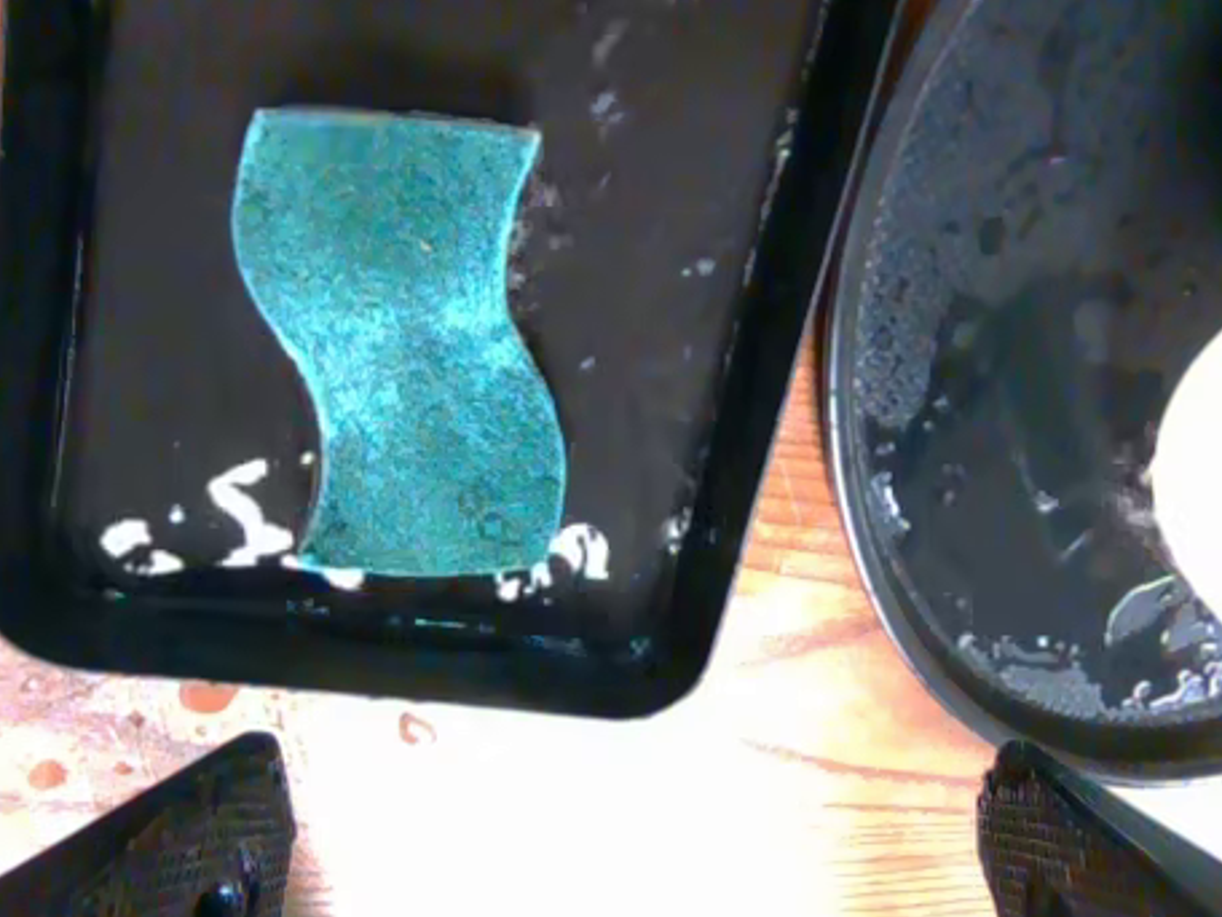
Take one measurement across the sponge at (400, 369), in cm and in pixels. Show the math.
Actual span ≈ 12.7 cm
Opposite edges: (380, 112), (417, 575)
Span in pixels = √((417 − 380)² + (575 − 112)²) = 464 px
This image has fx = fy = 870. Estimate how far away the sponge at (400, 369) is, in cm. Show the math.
Depth = focal length × actual span ÷ span in pixels = 870 × 12.7 ÷ 464 = 23.8 cm
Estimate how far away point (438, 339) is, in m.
0.238
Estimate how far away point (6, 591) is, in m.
0.209
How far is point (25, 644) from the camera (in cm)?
20.6
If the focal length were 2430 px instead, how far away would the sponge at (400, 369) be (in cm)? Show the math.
Depth = focal length × actual span ÷ span in pixels = 2430 × 12.7 ÷ 464 = 66.5 cm
